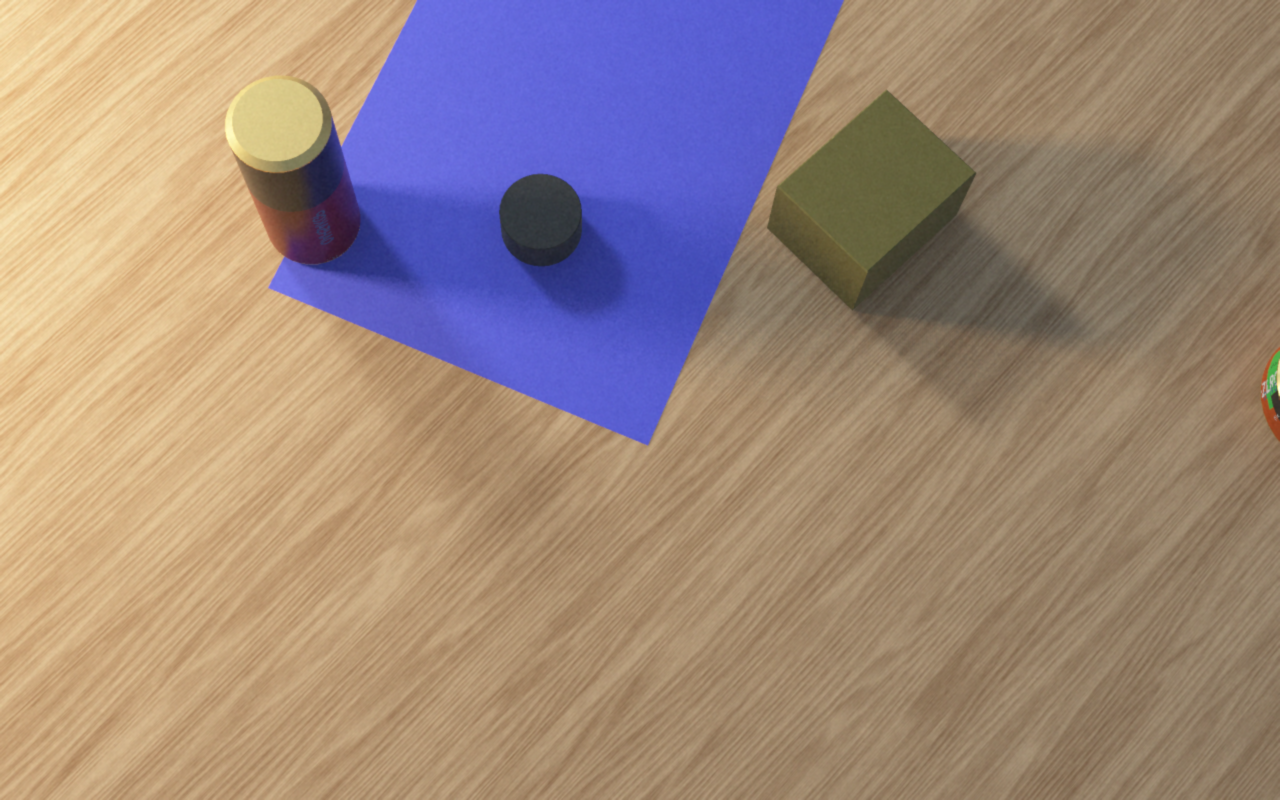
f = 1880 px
Input: Any idea how far the can at (294, 168) is from the box at (869, 199) (centimetres)? Round it. Just the number.
Output: 31
Input: Any idea how far point (296, 250) is from the cylinder at (540, 219) (centimetres)? Round it. Just the number.
Output: 14
Input: Any idea how far point (898, 170) is from point (815, 225) (centimetres)? Round it. Just the number.
Output: 6
Input: Any idea how far point (498, 8) is from point (518, 237) (centimetres)? Round it. Just the number.
Output: 16
Input: Any idea how far point (845, 164) is from point (1264, 257) (centimetres)? Round it. Just the number.
Output: 26
Input: How big is the depth gap between point (498, 8) and the can at (294, 168) (centimetres)? Round it. Just the number.
Output: 17
Input: The cylinder at (540, 219) is how far from the camera (centimetres)? Round it. Just the number.
Output: 104
